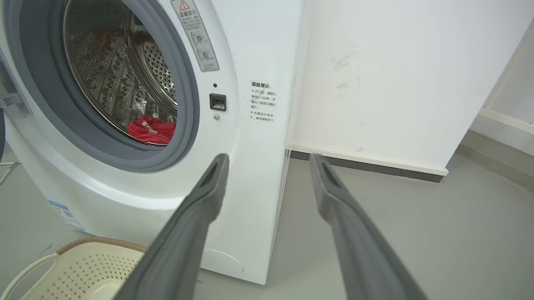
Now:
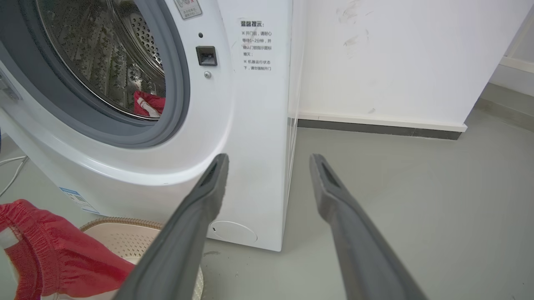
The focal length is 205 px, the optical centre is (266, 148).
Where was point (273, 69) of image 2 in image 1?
[274, 121]
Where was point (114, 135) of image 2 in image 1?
[118, 158]
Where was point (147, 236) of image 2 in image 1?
[132, 259]
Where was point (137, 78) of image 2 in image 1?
[141, 100]
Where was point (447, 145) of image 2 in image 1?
[429, 186]
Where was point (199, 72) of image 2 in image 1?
[209, 114]
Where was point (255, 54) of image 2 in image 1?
[261, 108]
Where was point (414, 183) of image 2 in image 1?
[397, 222]
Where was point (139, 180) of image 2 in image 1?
[134, 202]
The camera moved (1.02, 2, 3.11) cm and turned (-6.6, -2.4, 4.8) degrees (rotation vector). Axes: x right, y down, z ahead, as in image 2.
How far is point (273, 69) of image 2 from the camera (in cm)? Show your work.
Same point in image 1: (274, 121)
Lens distortion: small
Without the rotation = (274, 121) rotated by (6.6, 2.4, -4.8) degrees = (280, 95)
Parallax in y = 95 − 69 = 26 px
Pixels from centre = 95 − 148 = -53 px
Depth = (focal length × move down − pixels from centre × move ahead) ÷ parallax = (205 × 2 − (-53) × 3.11) ÷ 26 = (410 − (-164.83)) ÷ 26 = 574.83 ÷ 26 = 22.1 cm
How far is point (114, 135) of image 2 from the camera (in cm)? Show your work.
Same point in image 1: (118, 158)
Lens distortion: small
Without the rotation = (118, 158) rotated by (6.6, 2.4, -4.8) degrees = (131, 146)
Parallax in x = 131 − 114 = 17 px
Pixels from centre = 131 − 266 = -135 px
Depth = (focal length × move right − pixels from centre × move ahead) ÷ parallax = (205 × 1.02 − (-135) × 3.11) ÷ 17 = (209.1 − (-419.85)) ÷ 17 = 628.95 ÷ 17 = 37.0 cm
